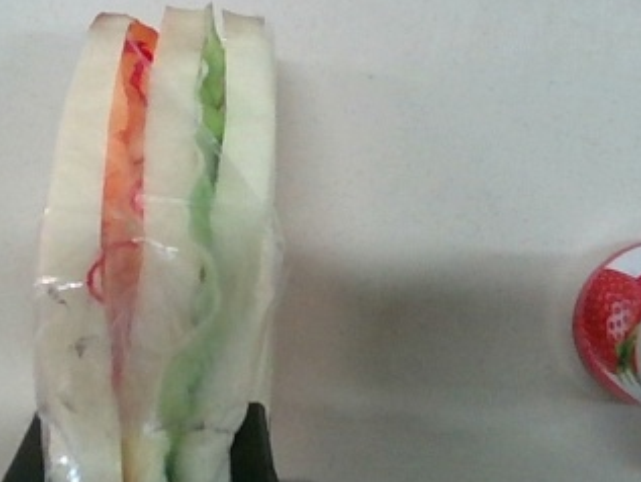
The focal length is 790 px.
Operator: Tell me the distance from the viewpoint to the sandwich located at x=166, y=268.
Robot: The distance between the lens and the sandwich located at x=166, y=268 is 14.0cm.
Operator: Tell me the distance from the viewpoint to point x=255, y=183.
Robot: The distance between the lens and point x=255, y=183 is 16.1cm.
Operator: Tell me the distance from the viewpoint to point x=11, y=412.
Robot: The distance between the lens and point x=11, y=412 is 24.1cm.
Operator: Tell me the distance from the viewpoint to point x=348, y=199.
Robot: The distance between the lens and point x=348, y=199 is 24.4cm.
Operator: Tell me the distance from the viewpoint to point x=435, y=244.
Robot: The distance between the lens and point x=435, y=244 is 25.0cm.
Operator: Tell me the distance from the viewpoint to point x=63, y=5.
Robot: The distance between the lens and point x=63, y=5 is 22.3cm.
